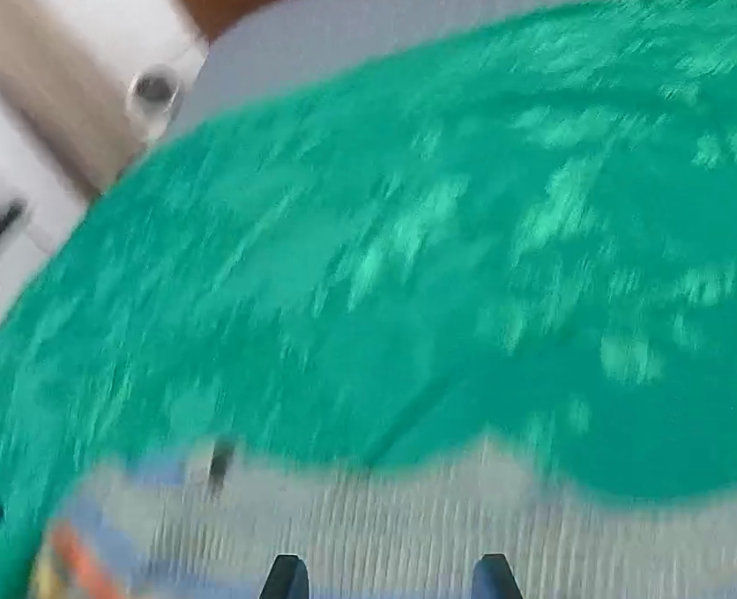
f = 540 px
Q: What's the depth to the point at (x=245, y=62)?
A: 131.6 centimetres
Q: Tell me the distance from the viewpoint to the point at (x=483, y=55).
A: 59.6 centimetres
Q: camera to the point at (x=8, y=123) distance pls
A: 192.3 centimetres
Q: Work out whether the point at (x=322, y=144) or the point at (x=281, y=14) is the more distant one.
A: The point at (x=281, y=14)
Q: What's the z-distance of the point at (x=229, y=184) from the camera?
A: 63.7 centimetres
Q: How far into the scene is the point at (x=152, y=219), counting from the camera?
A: 71.0 centimetres
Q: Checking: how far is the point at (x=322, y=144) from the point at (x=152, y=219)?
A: 28.0 centimetres
